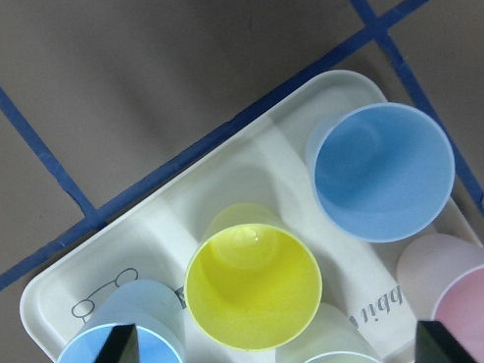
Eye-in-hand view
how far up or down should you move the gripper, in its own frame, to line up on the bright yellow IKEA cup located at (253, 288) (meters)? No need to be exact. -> down: 0.04 m
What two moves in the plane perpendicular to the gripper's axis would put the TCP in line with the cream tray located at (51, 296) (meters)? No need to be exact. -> left: 0.15 m, down: 0.06 m
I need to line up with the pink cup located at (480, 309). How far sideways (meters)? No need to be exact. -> right: 0.15 m
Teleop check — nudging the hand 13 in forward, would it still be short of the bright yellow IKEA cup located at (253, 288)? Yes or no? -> no
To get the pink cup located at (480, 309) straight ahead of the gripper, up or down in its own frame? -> down
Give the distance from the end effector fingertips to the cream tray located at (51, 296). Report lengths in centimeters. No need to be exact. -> about 23 cm
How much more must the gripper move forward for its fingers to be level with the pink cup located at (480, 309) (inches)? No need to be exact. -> about 5 in
